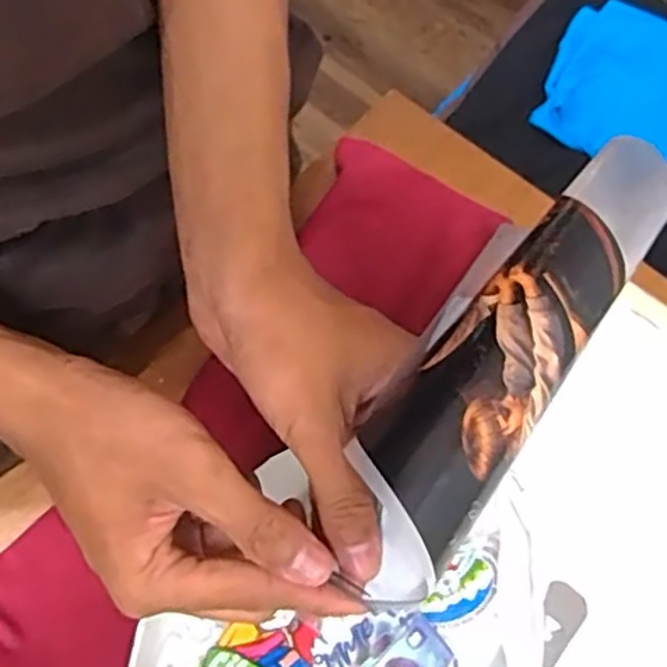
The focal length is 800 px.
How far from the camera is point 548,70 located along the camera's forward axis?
97.7cm

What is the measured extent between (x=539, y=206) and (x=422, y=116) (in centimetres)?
13.7

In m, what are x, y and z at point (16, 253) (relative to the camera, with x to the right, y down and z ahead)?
(-0.157, -0.040, 0.401)

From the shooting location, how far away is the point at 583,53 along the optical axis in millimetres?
1000

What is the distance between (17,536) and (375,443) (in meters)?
0.398

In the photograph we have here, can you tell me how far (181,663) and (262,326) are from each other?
0.187 metres

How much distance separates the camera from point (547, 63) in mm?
991

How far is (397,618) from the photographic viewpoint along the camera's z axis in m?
0.382

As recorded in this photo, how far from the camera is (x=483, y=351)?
0.295 meters

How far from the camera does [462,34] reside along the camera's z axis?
1.773 metres

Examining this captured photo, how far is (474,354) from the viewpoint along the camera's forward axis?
0.295 metres

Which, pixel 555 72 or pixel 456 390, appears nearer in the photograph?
pixel 456 390

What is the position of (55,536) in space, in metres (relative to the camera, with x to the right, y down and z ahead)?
(-0.190, 0.138, 0.565)

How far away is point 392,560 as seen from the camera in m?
0.314

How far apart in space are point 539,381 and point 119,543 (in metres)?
0.164

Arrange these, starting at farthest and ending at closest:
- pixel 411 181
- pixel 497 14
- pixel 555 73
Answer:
pixel 497 14
pixel 555 73
pixel 411 181

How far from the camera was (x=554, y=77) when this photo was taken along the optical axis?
3.157ft

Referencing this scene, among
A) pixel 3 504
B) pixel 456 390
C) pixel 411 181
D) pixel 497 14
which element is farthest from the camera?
pixel 497 14

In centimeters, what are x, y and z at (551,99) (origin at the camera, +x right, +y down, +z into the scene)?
(26.6, -28.4, 94.5)

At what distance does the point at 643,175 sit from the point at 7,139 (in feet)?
0.855

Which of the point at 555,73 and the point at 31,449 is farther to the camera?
the point at 555,73

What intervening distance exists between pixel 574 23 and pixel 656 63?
0.121 m

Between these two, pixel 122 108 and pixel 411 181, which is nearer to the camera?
pixel 122 108
